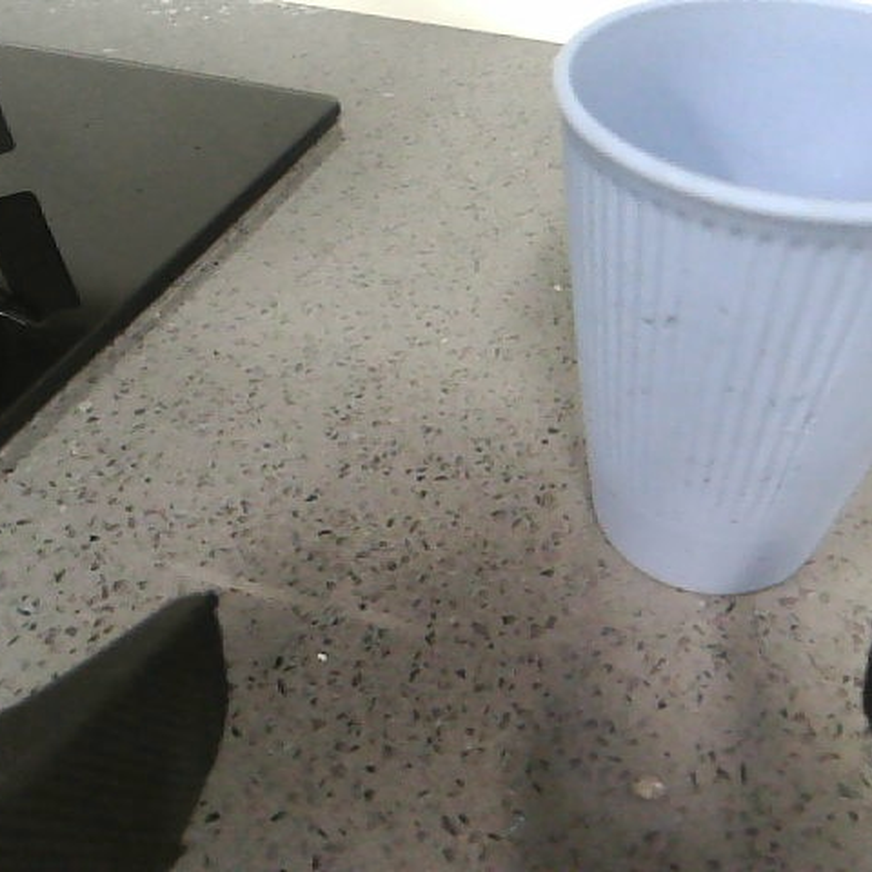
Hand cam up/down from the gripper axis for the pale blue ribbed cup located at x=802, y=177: up
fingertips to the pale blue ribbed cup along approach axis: 92 mm
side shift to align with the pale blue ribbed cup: right: 48 mm
